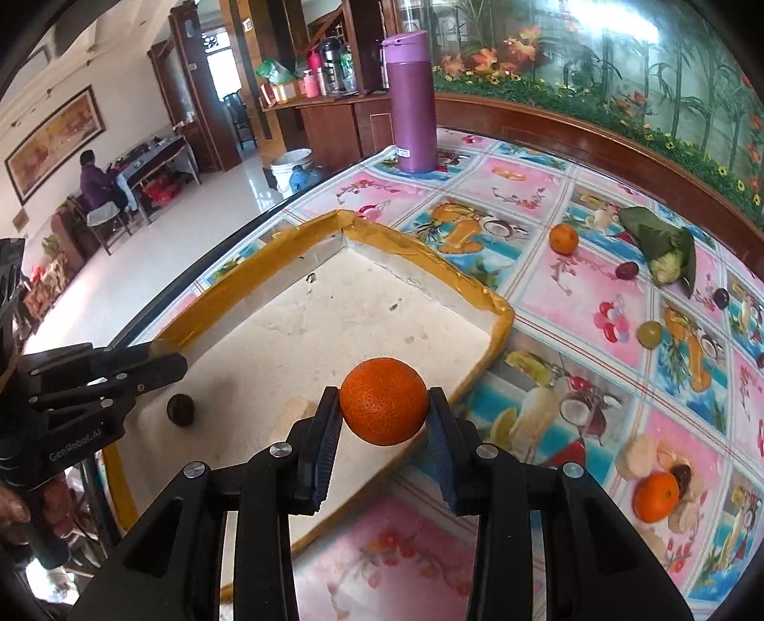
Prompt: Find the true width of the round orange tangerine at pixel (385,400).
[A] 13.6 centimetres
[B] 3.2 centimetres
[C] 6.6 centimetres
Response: [B]

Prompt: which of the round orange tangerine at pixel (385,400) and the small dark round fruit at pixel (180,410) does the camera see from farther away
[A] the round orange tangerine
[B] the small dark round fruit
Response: [B]

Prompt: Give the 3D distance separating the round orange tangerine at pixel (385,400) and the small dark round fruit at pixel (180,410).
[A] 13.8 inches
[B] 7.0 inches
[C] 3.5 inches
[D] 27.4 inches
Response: [B]

